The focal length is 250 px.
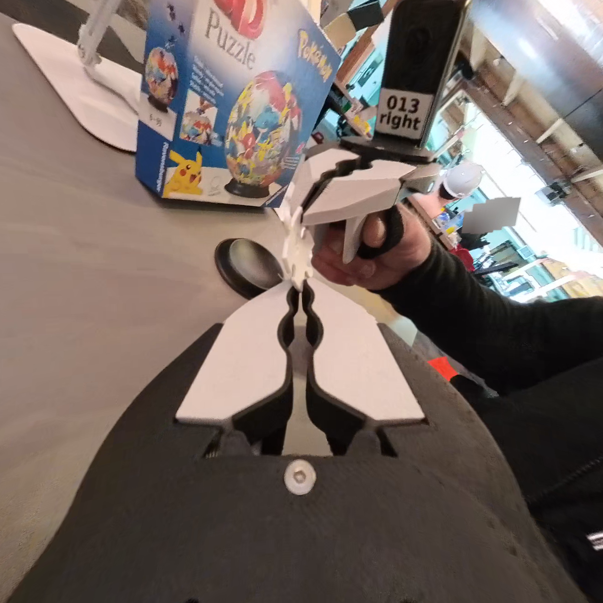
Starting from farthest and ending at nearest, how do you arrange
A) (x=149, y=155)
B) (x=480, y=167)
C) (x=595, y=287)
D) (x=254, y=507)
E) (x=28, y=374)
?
1. (x=595, y=287)
2. (x=480, y=167)
3. (x=149, y=155)
4. (x=28, y=374)
5. (x=254, y=507)

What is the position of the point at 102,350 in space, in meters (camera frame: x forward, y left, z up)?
(0.156, 0.122, -0.030)

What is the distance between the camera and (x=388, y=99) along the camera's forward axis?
0.194m

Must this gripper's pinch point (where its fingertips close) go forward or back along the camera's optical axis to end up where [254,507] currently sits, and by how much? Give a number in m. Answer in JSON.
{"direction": "back", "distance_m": 0.098}

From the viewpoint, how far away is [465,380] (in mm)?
369

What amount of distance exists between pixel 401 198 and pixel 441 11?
4.37 inches

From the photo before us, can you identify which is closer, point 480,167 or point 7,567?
point 7,567

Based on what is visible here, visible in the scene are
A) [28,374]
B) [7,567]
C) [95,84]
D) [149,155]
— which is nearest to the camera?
[7,567]

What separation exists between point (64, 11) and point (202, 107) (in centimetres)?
32.3

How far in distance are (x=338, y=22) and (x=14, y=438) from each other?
10.011 feet

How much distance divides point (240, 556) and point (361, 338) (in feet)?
0.207

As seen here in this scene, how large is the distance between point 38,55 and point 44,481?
1.235 ft

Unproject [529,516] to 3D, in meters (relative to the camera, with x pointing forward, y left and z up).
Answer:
(0.047, -0.043, -0.040)

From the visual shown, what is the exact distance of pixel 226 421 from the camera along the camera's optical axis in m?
0.062

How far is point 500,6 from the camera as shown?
3.007m

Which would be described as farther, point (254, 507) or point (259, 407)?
point (259, 407)

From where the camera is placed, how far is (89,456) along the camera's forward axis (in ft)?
0.418

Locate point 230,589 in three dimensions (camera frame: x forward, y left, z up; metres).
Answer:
(0.037, 0.010, -0.042)

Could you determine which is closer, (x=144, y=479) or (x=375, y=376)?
(x=144, y=479)

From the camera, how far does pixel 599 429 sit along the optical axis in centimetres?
21.0

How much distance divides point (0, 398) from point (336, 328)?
0.526 feet

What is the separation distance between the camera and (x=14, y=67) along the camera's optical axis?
227 mm

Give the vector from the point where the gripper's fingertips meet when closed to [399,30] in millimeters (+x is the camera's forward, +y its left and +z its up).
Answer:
(21, -63, 165)

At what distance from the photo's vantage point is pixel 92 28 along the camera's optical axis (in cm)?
24.9

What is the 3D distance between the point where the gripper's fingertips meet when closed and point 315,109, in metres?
0.292

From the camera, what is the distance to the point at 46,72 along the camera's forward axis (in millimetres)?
243

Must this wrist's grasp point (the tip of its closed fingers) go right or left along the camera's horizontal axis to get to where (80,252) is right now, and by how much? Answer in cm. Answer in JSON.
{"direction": "left", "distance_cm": 15.6}
